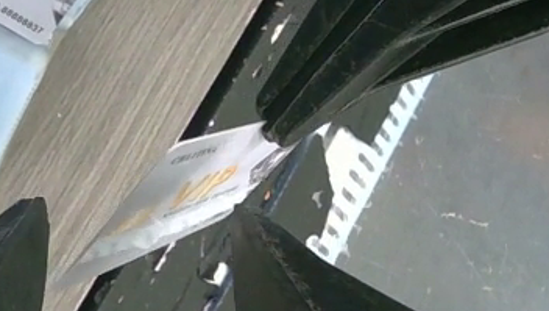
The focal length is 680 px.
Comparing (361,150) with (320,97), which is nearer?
(320,97)

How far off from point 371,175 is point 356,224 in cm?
2.9

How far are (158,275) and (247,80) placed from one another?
10.2 centimetres

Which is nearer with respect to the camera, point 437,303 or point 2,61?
point 2,61

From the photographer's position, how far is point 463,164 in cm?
47.3

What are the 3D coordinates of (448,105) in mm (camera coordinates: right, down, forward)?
(106, -32, 447)

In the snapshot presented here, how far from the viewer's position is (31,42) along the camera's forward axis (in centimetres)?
23.8

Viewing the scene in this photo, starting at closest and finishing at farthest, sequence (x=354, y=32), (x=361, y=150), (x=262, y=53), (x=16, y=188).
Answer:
(x=354, y=32), (x=16, y=188), (x=262, y=53), (x=361, y=150)

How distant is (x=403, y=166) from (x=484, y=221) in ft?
0.355

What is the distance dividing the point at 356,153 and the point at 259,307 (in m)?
0.285

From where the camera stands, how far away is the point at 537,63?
513 mm

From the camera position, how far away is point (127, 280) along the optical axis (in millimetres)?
301

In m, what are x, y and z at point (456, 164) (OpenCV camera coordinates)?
(0.114, 0.005, 0.465)

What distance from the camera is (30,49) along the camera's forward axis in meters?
0.238

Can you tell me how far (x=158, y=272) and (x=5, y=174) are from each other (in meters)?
0.093

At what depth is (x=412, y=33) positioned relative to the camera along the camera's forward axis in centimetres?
14.5

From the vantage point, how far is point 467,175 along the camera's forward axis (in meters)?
0.477

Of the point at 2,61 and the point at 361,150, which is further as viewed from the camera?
the point at 361,150

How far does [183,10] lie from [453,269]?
0.285m

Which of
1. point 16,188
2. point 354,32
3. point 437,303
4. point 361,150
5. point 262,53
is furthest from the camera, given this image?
point 437,303

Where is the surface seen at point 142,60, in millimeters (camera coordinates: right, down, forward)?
(-57, -41, 285)

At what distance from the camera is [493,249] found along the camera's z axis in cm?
51.8

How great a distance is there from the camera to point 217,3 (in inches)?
12.15
